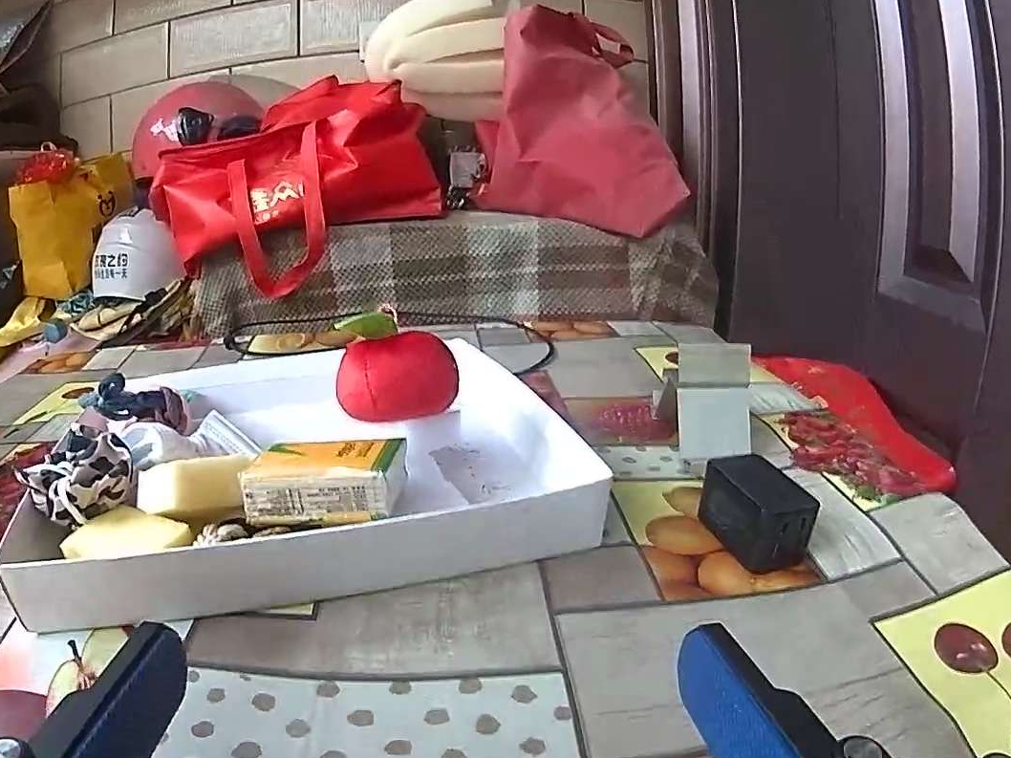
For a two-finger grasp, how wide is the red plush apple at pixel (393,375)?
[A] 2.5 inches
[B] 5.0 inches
A
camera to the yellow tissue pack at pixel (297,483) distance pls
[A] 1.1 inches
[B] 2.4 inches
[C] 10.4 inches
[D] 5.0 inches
C
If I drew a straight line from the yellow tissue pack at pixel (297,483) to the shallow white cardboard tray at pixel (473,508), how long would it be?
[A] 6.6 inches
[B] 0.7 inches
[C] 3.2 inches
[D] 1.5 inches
C
